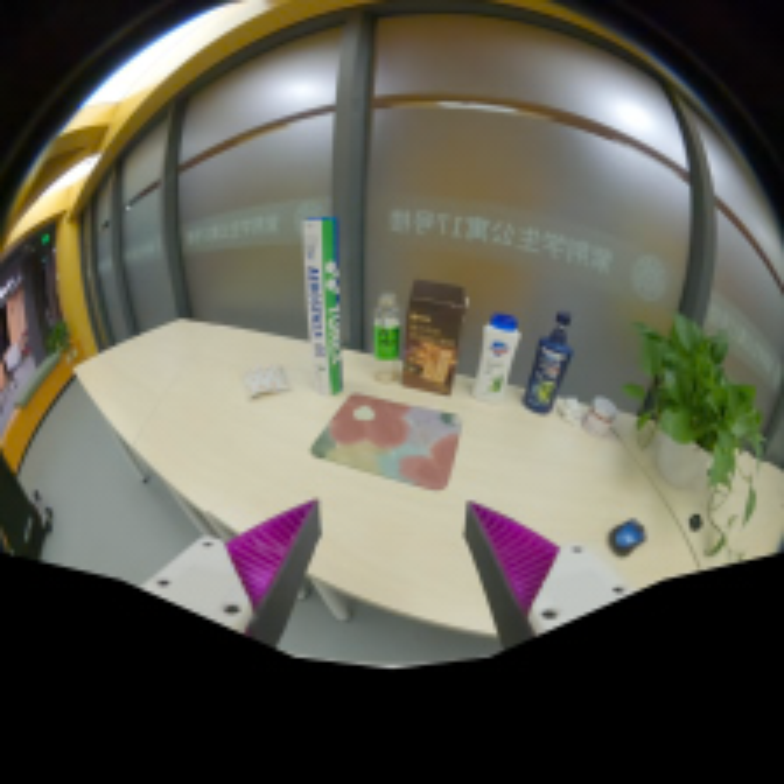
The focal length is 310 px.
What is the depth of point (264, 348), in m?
0.893
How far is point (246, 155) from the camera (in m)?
0.718
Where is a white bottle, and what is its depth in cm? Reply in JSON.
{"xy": [498, 355], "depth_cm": 62.1}
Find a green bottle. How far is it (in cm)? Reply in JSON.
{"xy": [386, 337], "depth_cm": 68.0}
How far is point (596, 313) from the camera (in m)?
0.655
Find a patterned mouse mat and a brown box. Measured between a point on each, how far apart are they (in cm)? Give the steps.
Patterned mouse mat: at (390, 439), depth ~ 58.1 cm
Brown box: at (435, 337), depth ~ 63.7 cm
Gap in the image plane ~ 22.6 cm
Depth gap = 63.7 - 58.1 = 5.6 cm
Total distance = sqrt(gap in the image plane**2 + depth gap**2) = sqrt(22.6**2 + 5.6**2) = 23.3 cm
